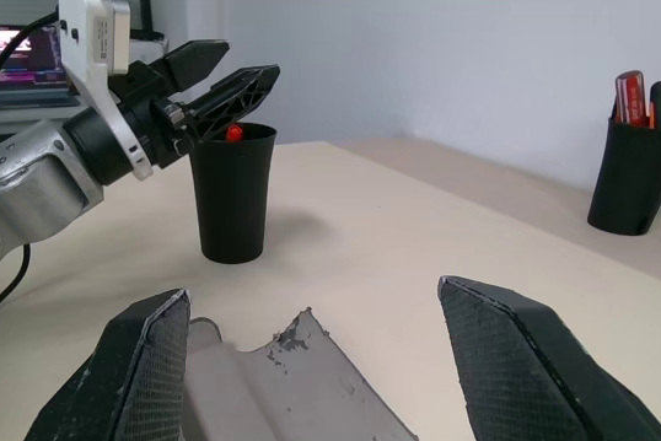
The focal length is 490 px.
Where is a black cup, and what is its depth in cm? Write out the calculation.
Position in the image: (236, 237)
Edge pixels: (194, 188), (266, 196)
Apparent size = √((266 − 194)² + (196 − 188)²) = 72 px
True size ≈ 6.3 cm
Depth = focal length × true size ÷ apparent size = 490 × 6.3 ÷ 72 = 42.9 cm
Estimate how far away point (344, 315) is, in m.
0.37
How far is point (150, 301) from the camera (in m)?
0.09
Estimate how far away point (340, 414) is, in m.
0.26
